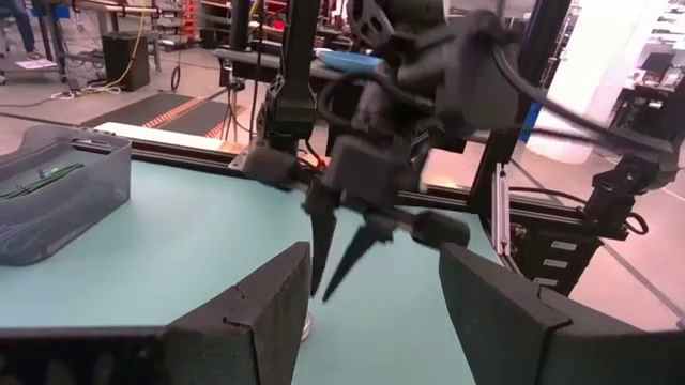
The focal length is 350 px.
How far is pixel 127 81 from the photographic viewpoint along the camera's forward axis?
12.948 feet

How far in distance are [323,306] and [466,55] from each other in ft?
1.03

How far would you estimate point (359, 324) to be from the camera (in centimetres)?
39.7

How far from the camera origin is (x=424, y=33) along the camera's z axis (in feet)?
0.89

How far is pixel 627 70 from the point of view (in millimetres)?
3475

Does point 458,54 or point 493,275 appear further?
point 458,54

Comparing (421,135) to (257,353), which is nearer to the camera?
(257,353)

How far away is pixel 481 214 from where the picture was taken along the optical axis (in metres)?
0.66

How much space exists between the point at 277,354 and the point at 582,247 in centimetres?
80.3

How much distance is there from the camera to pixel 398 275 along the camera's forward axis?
0.49 m

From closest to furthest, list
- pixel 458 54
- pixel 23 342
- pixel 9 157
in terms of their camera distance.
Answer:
pixel 23 342 < pixel 458 54 < pixel 9 157

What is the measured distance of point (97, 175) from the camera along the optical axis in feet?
1.49

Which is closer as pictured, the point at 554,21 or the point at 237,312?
the point at 237,312

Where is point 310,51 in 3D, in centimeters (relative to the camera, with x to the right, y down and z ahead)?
(-5.1, -21.4, 51.1)

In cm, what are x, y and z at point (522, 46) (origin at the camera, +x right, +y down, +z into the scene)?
(28.3, -24.0, 54.8)

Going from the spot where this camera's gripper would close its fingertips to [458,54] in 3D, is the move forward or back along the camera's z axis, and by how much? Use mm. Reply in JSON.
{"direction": "forward", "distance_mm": 112}

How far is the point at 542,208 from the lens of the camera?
0.71 meters

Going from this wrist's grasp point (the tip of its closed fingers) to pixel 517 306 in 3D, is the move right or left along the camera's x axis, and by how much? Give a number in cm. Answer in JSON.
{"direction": "right", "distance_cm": 2.3}

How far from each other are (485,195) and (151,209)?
0.57 meters

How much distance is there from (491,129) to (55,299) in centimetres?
44.1

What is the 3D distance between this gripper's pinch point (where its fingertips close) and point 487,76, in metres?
0.17

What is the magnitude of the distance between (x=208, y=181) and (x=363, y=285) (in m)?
0.36

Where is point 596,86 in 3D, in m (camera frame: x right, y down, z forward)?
(2.631, -1.157, 3.583)

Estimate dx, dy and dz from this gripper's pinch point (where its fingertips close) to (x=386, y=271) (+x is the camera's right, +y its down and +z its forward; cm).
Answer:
(4.9, 8.8, 38.8)

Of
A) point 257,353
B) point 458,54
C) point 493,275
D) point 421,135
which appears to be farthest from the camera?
point 421,135

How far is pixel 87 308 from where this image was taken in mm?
349

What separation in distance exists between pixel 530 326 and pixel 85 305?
0.43m
